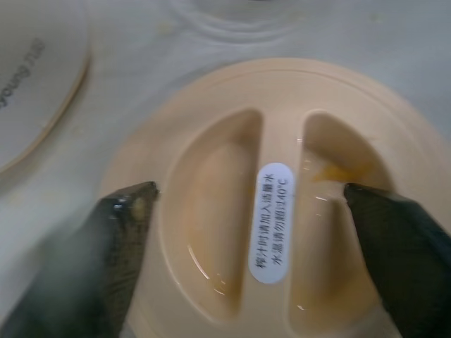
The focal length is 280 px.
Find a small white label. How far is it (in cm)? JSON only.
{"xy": [273, 204], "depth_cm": 8.9}
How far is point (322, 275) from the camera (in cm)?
9.5
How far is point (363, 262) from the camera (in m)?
0.09
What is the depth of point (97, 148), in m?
0.14
